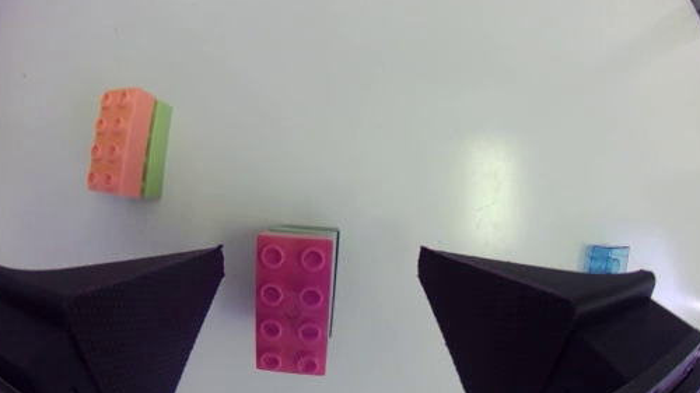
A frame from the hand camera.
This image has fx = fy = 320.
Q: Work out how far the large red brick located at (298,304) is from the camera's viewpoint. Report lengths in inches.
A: Somewhere near 4.9 inches.
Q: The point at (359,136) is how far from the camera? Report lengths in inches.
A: Roughly 7.5 inches from the viewpoint.
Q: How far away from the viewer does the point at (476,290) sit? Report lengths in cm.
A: Around 7.9 centimetres.
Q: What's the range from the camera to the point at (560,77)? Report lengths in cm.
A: Estimated at 19.7 centimetres.
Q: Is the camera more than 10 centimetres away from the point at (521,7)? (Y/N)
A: Y
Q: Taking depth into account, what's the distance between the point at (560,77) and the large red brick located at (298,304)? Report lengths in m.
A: Somewhere around 0.240 metres.
